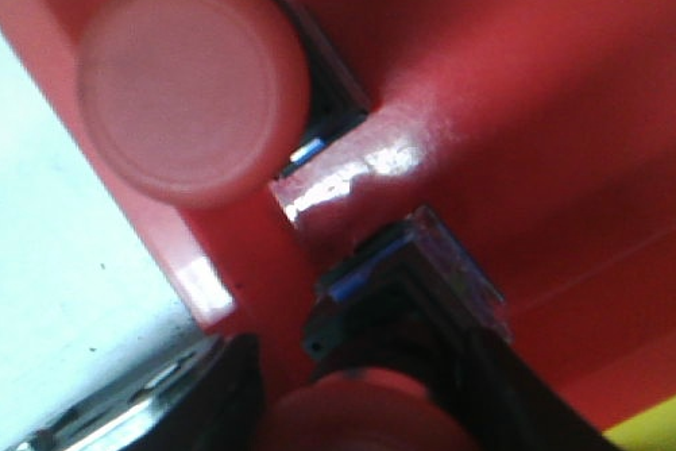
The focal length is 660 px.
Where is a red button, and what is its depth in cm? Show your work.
Location: (194, 84)
Edge pixels: (91, 135), (295, 33)
Apparent size = sqrt((295 - 91)**2 + (135 - 33)**2) = 228 px
Actual size ~ 3.7 cm
Depth = focal length * actual size / apparent size = 660 * 3.7 / 228 = 10.7 cm
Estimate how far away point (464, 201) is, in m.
0.178
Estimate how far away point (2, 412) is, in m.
0.210
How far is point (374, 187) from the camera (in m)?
0.180
